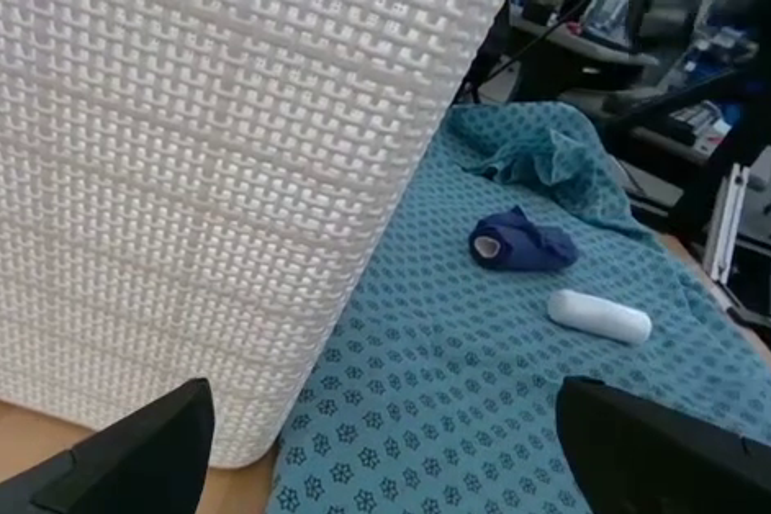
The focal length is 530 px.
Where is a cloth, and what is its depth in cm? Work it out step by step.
Position in the image: (526, 246)
Edge pixels: (523, 268), (524, 214)
Apparent size = sqrt((524 - 523)**2 + (268 - 214)**2) = 54 px
True size ~ 4.7 cm
Distance from the camera = focal length * true size / apparent size = 530 * 4.7 / 54 = 46.1 cm
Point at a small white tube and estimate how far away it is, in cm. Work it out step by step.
Position in the image: (591, 313)
Edge pixels: (548, 302), (651, 331)
Apparent size = sqrt((651 - 548)**2 + (331 - 302)**2) = 107 px
True size ~ 8.3 cm
Distance from the camera = focal length * true size / apparent size = 530 * 8.3 / 107 = 41.1 cm
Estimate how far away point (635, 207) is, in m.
0.707
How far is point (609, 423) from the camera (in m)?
0.087
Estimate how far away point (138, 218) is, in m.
0.147
